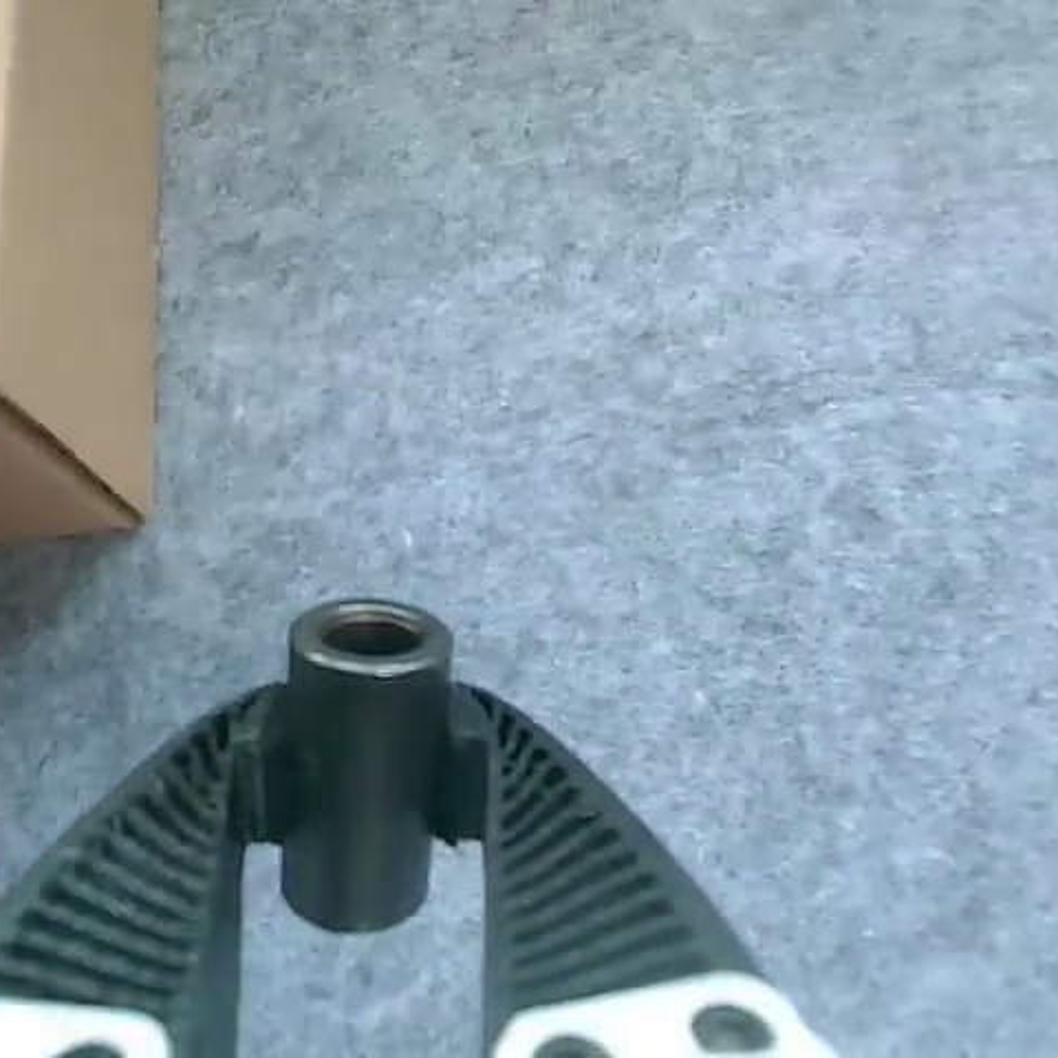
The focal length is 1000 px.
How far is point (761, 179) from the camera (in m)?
0.214
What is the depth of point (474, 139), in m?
0.227
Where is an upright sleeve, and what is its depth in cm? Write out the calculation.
Location: (360, 840)
Endpoints: (349, 931), (363, 600)
Span in the image = √((363 − 349)² + (931 − 600)²) = 331 px
Real span ≈ 3.9 cm
Depth = focal length × real span ÷ span in the image = 1000 × 3.9 ÷ 331 = 11.8 cm
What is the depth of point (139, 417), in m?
0.206
